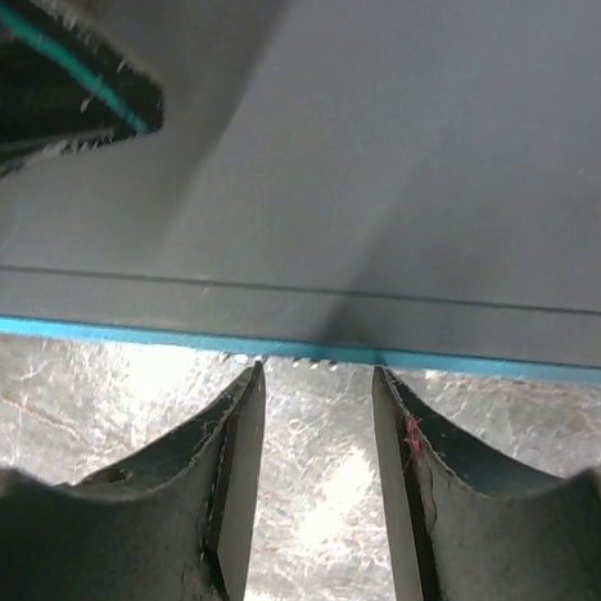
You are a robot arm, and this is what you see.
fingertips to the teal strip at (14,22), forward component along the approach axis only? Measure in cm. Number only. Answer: 1.2
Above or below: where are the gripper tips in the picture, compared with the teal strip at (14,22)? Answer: below
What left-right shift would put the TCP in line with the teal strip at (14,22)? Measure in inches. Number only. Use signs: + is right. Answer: -2.0
